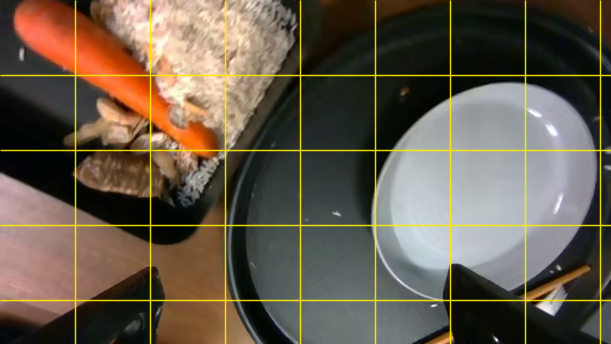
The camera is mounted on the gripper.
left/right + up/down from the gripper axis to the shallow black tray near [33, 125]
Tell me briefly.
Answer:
18.3 cm to the left and 1.0 cm up, roughly.
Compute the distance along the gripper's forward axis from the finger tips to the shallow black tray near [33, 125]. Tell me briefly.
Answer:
12.9 cm more.
